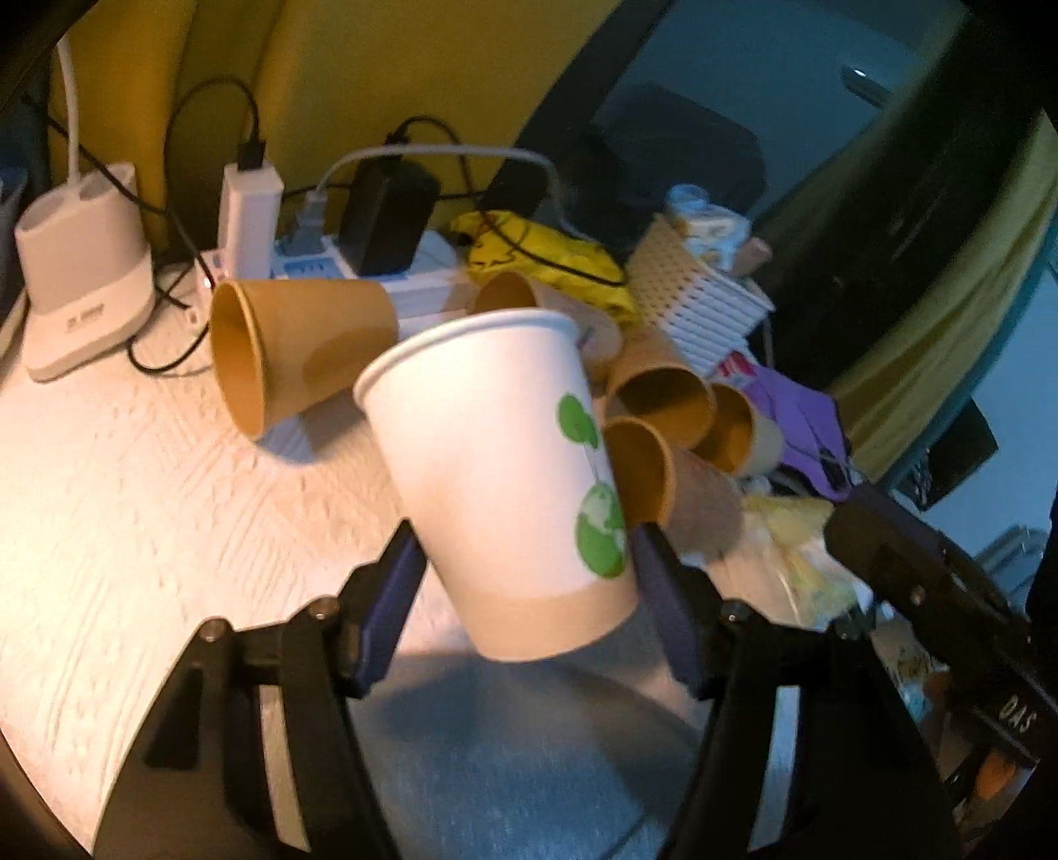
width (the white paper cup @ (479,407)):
54 mm
